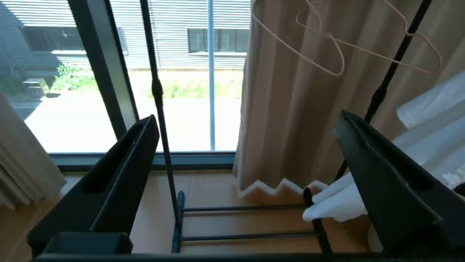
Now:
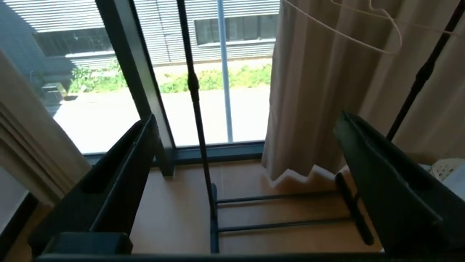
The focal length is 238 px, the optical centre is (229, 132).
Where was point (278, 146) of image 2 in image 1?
[247, 157]
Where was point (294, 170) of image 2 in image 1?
[263, 182]
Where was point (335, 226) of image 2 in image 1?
[298, 240]
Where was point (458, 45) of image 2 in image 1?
[412, 74]
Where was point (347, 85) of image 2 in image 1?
[314, 103]
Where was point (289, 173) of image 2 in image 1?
[258, 184]
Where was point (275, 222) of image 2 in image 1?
[240, 233]
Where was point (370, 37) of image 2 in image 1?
[334, 59]
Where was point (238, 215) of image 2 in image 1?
[204, 224]
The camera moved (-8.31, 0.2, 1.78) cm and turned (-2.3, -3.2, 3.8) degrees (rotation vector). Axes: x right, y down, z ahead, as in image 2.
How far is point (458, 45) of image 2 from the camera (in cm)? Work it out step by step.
In image 1: (412, 74)
Lens distortion: small
Without the rotation = (412, 74) rotated by (2.3, 3.2, -3.8) degrees = (432, 48)
Shift in x = 432 - 458 = -26 px
Pixels from centre = 432 - 229 = 203 px
Depth = (focal length · move right - pixels from centre · move ahead) / shift = (238 · (-8.31) - 203 · 1.78) / (-26) = (-1977.78 - 361.34) / (-26) = -2339.12 / (-26) = 90.0 cm
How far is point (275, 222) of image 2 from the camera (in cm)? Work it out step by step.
In image 1: (240, 233)
Lens distortion: small
Without the rotation = (240, 233) rotated by (2.3, 3.2, -3.8) degrees = (259, 221)
Shift in x = 259 - 275 = -16 px
Pixels from centre = 259 - 229 = 30 px
Depth = (focal length · move right - pixels from centre · move ahead) / shift = (238 · (-8.31) - 30 · 1.78) / (-16) = (-1977.78 - 53.4) / (-16) = -2031.18 / (-16) = 126.9 cm
